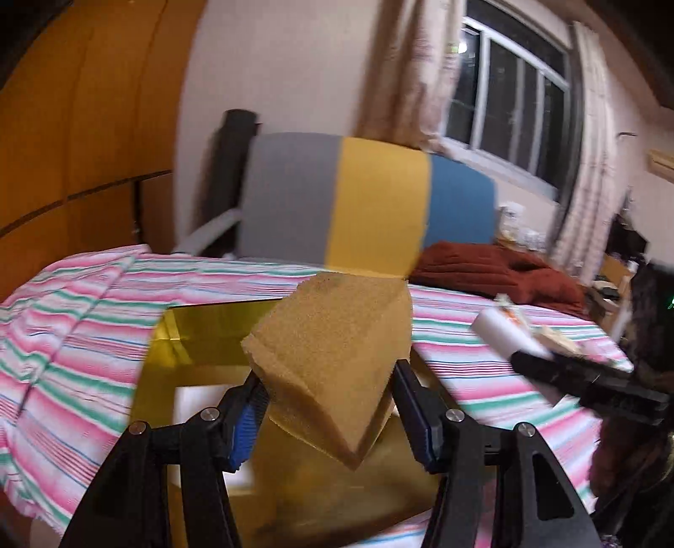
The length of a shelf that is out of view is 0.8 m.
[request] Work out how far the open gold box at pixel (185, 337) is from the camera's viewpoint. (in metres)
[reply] 0.296 m.
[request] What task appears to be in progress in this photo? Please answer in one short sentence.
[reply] A gripper appears to be moving a tan block into or out of an open gold box.
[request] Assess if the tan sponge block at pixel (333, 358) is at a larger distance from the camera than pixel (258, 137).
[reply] No.
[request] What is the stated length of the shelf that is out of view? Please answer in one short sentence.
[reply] The stated length of the shelf is 0.8 m.
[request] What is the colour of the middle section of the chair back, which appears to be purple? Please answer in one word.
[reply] Yellow.
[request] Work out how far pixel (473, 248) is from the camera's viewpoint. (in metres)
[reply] 0.596 m.
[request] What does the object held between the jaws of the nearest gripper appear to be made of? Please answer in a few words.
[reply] Sponge or foam-like material.
